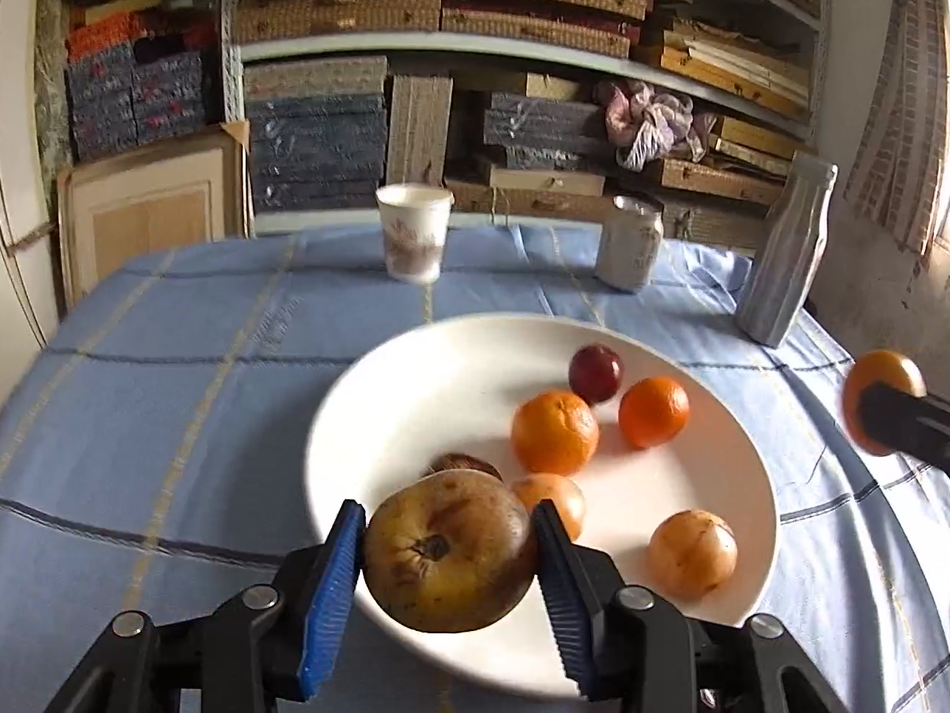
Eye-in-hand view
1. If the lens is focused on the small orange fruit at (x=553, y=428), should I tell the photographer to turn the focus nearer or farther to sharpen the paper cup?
farther
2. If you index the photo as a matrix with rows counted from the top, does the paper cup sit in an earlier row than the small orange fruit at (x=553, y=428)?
yes
